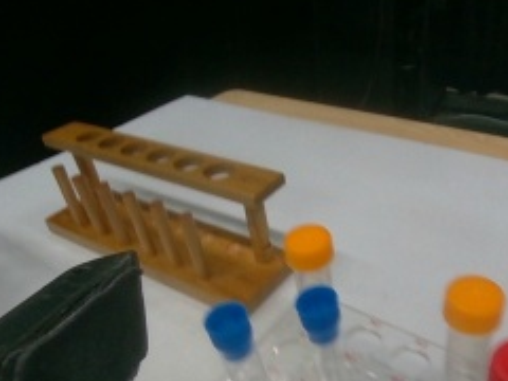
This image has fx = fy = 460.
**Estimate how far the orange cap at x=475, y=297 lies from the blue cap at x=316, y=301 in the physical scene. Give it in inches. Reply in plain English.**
The segment joining the blue cap at x=316, y=301 and the orange cap at x=475, y=297 has a length of 2.2 inches.

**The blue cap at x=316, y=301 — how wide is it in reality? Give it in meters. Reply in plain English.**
The blue cap at x=316, y=301 is approximately 0.015 meters in width.

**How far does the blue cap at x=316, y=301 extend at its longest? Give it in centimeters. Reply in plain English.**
Judging from the image, the blue cap at x=316, y=301 is about 2.2 centimeters long.

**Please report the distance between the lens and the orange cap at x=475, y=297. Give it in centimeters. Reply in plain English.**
The orange cap at x=475, y=297 lies at roughly 16.2 centimeters from the camera.

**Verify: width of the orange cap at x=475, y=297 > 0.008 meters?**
yep

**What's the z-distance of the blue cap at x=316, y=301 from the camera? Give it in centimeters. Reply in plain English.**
The estimated depth of the blue cap at x=316, y=301 from the camera is 17.2 centimeters.

